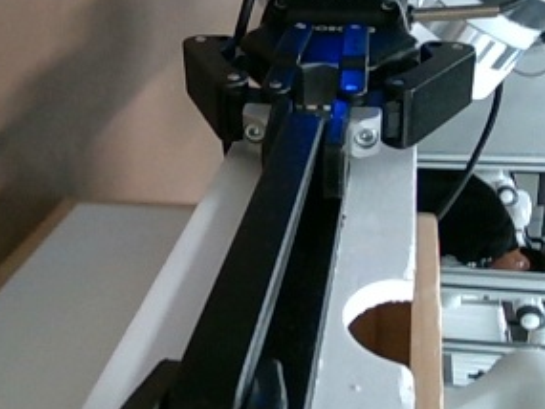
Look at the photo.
**Give me the range from the camera to the spot at pixel x=241, y=104. [m] Roughly is fine.**
0.30

**The spot at pixel x=182, y=130 closer than 1.3 m to the lens? Return a boolean.**
True

**Tell me whether the spot at pixel x=205, y=136 is closer to the camera than the spot at pixel x=519, y=6. Return a boolean.**
False

**Judging from the image, how far is the spot at pixel x=182, y=130 from the spot at pixel x=519, y=6 (m)? Roughly is fine.**
0.31

**Depth reading at the spot at pixel x=62, y=195 (m)? Roughly is fine.**
0.43

